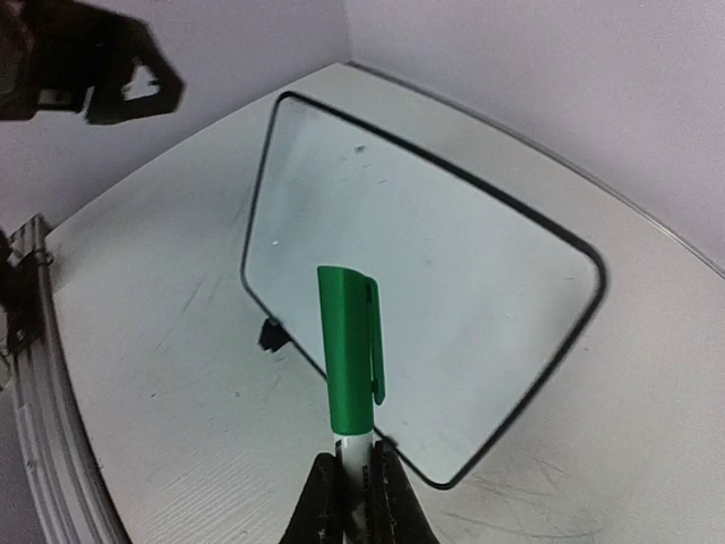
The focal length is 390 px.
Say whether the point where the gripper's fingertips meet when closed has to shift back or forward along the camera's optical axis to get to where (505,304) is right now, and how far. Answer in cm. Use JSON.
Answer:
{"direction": "forward", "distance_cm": 12.1}

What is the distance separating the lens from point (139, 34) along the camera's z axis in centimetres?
16.2

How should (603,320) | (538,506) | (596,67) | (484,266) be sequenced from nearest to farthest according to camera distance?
(484,266), (538,506), (603,320), (596,67)

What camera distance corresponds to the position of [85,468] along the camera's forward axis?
0.31 meters

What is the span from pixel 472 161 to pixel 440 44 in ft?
0.84

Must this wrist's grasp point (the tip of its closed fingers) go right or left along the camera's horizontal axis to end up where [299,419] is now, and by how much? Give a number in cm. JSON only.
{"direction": "left", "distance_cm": 5.2}

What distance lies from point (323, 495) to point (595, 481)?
1.044ft

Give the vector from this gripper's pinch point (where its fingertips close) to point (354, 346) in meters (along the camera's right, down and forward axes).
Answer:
(-0.002, -0.033, 0.003)

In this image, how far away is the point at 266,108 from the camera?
700 mm

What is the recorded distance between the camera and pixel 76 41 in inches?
5.66

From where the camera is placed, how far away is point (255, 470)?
31.1 cm

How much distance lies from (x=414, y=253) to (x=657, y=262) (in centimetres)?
35.9

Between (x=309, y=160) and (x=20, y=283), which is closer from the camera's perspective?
(x=309, y=160)

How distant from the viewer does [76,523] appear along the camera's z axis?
0.888ft

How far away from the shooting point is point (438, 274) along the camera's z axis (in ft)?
0.80

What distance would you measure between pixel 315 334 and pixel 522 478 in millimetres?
221

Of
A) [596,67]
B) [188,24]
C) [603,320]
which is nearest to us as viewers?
[603,320]

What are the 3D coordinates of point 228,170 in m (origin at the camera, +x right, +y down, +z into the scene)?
(-0.201, -0.165, 0.586)

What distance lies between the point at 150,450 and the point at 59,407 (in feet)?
0.49

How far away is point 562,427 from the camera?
0.977 ft

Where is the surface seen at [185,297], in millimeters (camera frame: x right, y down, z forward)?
(-203, 28, 440)

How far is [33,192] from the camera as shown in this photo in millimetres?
533

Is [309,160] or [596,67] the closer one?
[309,160]

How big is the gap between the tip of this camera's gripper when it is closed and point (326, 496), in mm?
24

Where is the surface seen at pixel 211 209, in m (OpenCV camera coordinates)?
(-0.206, -0.094, 0.533)

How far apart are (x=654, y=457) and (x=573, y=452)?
0.290ft

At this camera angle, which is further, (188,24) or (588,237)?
(188,24)
